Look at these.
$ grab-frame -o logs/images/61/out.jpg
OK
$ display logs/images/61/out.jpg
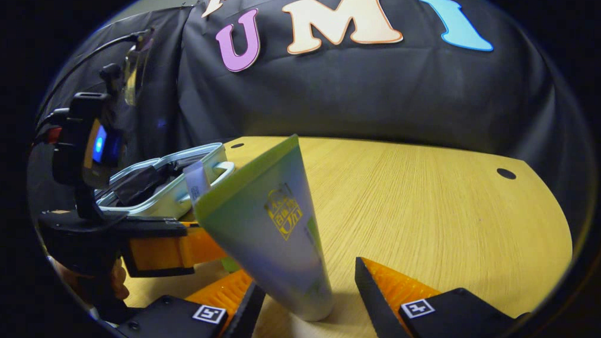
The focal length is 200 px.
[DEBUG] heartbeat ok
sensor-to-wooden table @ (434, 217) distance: 21.0 centimeters
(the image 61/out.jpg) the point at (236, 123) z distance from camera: 83.6 centimeters
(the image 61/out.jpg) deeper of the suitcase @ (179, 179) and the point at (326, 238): The suitcase @ (179, 179)
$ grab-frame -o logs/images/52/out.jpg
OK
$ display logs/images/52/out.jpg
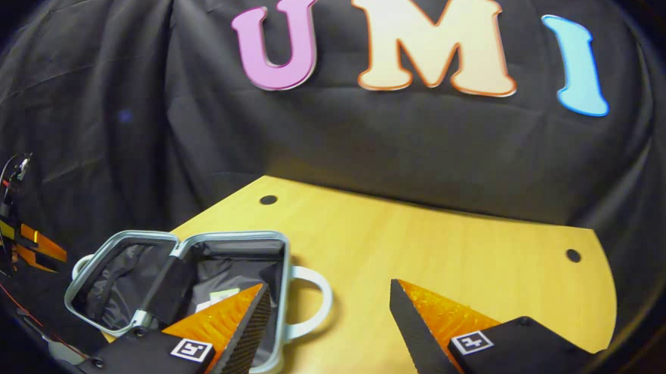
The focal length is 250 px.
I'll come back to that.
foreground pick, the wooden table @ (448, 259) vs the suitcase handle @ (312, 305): The suitcase handle
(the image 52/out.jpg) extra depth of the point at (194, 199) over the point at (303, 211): 40.3 centimeters
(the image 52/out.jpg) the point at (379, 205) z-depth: 68.2 centimeters
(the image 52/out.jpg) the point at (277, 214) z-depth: 66.9 centimeters
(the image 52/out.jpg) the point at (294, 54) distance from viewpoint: 56.2 centimeters
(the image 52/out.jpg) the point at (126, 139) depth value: 70.7 centimeters
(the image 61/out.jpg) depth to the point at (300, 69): 58.4 centimeters
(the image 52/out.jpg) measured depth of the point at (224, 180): 92.4 centimeters
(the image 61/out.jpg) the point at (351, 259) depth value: 18.1 centimeters
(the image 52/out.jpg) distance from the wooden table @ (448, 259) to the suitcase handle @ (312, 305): 30.6 centimeters
